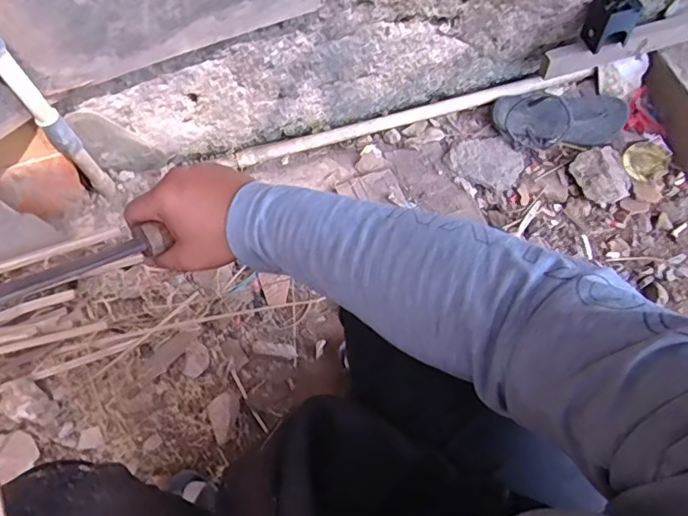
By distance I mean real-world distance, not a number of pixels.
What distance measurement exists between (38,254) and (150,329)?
0.711ft

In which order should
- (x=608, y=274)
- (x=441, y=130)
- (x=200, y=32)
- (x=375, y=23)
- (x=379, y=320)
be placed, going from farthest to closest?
1. (x=441, y=130)
2. (x=375, y=23)
3. (x=200, y=32)
4. (x=379, y=320)
5. (x=608, y=274)

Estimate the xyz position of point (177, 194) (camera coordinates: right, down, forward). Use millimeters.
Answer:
(-132, -51, 415)

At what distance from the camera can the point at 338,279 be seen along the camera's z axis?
39.6 centimetres

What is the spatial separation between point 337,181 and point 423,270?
0.60m

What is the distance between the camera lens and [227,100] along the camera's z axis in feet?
2.80

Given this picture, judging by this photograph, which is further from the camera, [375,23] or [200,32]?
[375,23]

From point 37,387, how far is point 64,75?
17.95 inches

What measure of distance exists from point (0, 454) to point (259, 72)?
68.5cm

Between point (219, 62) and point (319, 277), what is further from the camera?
point (219, 62)

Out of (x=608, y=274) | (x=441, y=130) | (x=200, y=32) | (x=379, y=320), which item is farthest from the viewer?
(x=441, y=130)

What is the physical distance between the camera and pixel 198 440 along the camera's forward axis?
0.79 meters

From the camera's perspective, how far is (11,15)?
2.040ft

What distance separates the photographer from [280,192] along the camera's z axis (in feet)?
1.38

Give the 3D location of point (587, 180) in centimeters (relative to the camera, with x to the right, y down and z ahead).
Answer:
(43.7, -13.8, 95.1)

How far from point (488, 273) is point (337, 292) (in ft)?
0.37

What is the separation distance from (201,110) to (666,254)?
831 mm

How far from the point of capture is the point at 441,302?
35.9cm

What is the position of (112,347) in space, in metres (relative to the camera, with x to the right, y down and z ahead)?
(-0.364, 0.140, 0.818)

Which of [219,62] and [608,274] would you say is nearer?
[608,274]

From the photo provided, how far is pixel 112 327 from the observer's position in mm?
836

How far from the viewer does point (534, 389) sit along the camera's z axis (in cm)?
31.8

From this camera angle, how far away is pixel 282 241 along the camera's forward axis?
409 millimetres
